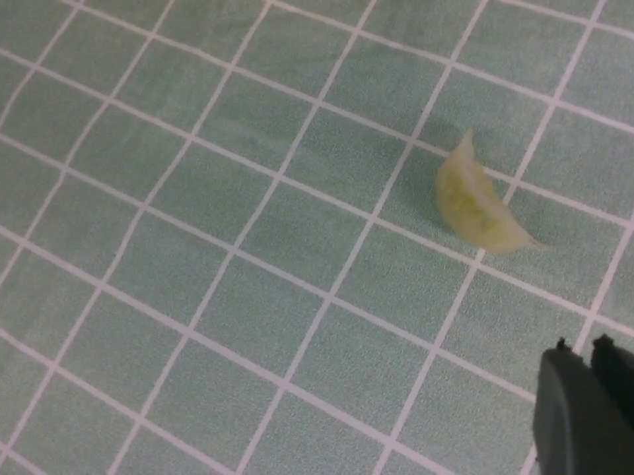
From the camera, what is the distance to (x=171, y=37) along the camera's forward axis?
305 millimetres

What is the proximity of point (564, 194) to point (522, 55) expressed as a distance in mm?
67

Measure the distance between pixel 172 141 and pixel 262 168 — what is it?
0.05 m

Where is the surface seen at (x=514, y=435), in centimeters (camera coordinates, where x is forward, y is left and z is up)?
(22.5, -7.6, -7.6)

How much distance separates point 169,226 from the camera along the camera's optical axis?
10.96 inches

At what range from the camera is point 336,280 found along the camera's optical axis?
0.26 metres

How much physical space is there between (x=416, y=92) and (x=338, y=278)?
9.2cm

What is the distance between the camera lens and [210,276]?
10.54 inches

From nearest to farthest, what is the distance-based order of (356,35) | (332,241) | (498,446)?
1. (498,446)
2. (332,241)
3. (356,35)

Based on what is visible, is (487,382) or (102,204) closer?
(487,382)

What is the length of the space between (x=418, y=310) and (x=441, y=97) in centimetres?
9.7

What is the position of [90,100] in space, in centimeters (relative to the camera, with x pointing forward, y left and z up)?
(30.6, 11.2, 6.8)

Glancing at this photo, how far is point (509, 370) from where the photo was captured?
9.12 inches

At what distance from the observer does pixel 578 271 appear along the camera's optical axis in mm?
236

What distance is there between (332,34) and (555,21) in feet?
0.33

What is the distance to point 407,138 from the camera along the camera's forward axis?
266 mm

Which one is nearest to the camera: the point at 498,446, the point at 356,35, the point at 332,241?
the point at 498,446

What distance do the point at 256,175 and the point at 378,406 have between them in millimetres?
116

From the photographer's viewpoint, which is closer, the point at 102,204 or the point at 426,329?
the point at 426,329

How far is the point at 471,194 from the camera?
9.06 inches

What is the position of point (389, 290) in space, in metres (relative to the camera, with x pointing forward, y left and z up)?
(0.250, -0.030, -0.022)

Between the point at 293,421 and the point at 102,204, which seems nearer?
the point at 293,421

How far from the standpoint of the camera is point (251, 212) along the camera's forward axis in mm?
272
